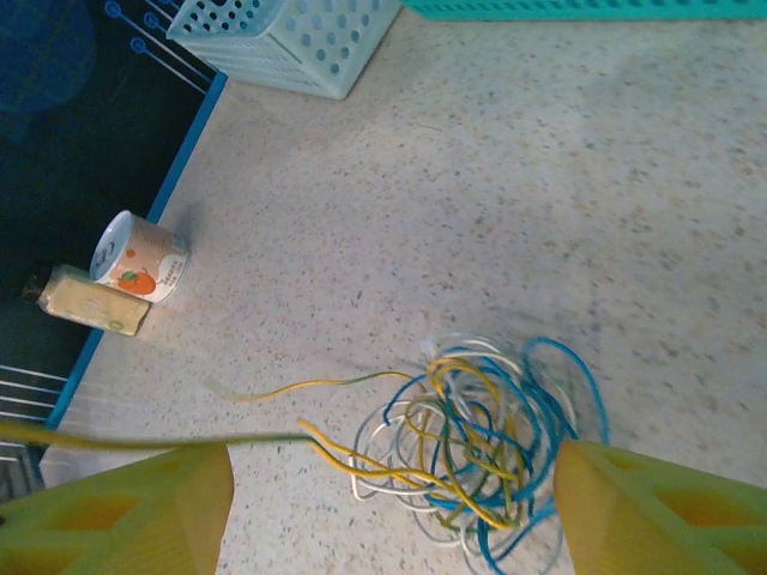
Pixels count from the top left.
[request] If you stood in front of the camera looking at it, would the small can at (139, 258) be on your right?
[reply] Yes.
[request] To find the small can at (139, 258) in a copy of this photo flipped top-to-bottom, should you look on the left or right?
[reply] Left.
